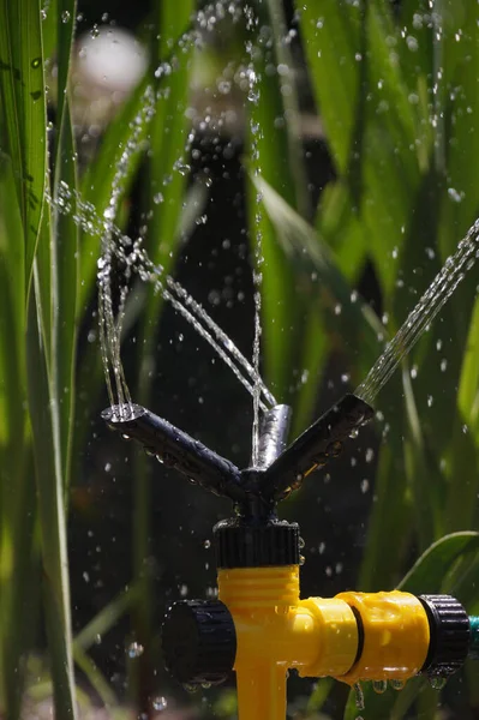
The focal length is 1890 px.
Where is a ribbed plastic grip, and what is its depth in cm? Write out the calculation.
Position in the image: (445, 635)
Endpoints: (444, 595), (445, 676)
Apparent span = √((445 − 444)² + (676 − 595)²) = 81 px
Actual span ≈ 3.0 cm
Distance from the camera = focal length × actual span ÷ apparent span = 1890 × 3.0 ÷ 81 = 70.0 cm
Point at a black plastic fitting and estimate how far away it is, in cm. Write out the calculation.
Position in the image: (178, 450)
Endpoints: (108, 408), (245, 493)
Apparent span = √((245 − 108)² + (493 − 408)²) = 161 px
Actual span ≈ 5.8 cm
Distance from the camera = focal length × actual span ÷ apparent span = 1890 × 5.8 ÷ 161 = 68.1 cm
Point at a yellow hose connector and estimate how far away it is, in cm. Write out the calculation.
Position in the image: (388, 636)
Endpoints: (388, 678), (390, 592)
Apparent span = √((390 − 388)² + (678 − 592)²) = 86 px
Actual span ≈ 3.2 cm
Distance from the camera = focal length × actual span ÷ apparent span = 1890 × 3.2 ÷ 86 = 70.3 cm
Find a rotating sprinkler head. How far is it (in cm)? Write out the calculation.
Position in the image: (270, 453)
Endpoints: (107, 424), (340, 450)
Apparent span = √((340 − 107)² + (450 − 424)²) = 234 px
Actual span ≈ 8.5 cm
Distance from the camera = focal length × actual span ÷ apparent span = 1890 × 8.5 ÷ 234 = 68.7 cm
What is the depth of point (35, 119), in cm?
90.2
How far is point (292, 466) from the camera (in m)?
0.685
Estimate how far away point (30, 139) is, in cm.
90.5
